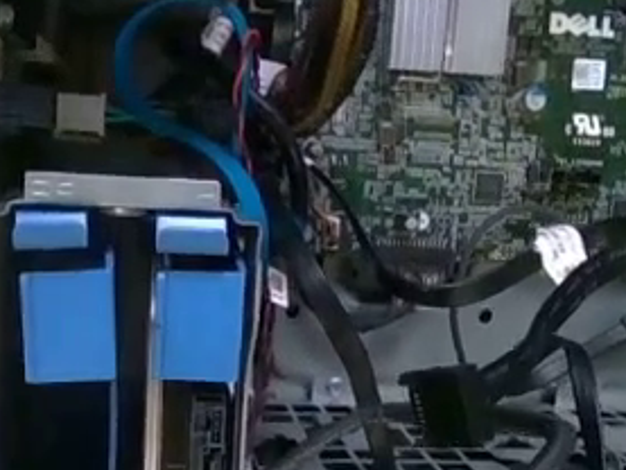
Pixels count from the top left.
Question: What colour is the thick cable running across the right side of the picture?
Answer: The thick cable on the right is black.

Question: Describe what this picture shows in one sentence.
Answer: It shows the inside of a Dell computer, with a green circuit board, black cables, a blue ribbon-like cable and two blue-fronted holders in a metal bay.

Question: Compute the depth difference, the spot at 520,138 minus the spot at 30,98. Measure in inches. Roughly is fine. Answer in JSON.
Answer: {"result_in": 6}

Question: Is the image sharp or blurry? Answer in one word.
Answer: Blurry

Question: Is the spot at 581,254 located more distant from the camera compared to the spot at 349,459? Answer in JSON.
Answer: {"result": true}

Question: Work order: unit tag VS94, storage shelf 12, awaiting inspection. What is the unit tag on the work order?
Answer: VS94

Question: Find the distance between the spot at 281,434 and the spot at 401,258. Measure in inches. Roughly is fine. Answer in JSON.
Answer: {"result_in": 3}

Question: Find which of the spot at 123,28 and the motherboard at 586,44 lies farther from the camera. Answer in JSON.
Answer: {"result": "motherboard at 586,44"}

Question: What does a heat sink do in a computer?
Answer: Draws heat away from hot components

